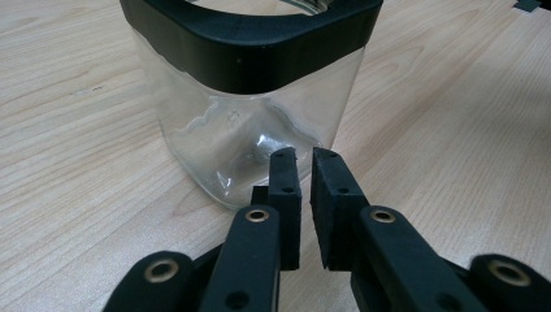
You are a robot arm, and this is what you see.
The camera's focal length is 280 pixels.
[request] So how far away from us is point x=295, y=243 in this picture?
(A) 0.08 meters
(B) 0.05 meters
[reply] A
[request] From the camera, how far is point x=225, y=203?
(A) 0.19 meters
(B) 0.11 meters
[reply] A
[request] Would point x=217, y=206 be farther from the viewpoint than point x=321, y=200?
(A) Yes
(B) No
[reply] A
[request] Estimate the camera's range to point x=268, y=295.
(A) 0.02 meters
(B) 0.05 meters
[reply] B
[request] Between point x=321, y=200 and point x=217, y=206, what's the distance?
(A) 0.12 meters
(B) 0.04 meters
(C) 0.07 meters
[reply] A
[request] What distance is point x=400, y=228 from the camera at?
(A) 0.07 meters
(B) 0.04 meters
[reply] A
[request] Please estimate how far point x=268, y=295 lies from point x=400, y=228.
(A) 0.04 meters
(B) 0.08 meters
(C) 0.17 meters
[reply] A
